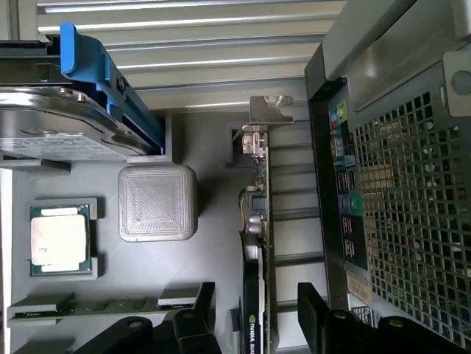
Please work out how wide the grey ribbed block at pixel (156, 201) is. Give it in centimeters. 2.9 cm.
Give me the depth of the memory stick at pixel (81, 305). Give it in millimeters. 226 mm.
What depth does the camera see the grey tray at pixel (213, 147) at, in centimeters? 25.0 cm.
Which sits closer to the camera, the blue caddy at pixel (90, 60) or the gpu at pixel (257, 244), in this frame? The blue caddy.
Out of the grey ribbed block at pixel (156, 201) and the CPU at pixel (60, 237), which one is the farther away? The CPU.
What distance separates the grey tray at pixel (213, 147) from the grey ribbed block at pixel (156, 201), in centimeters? 14.7 cm.
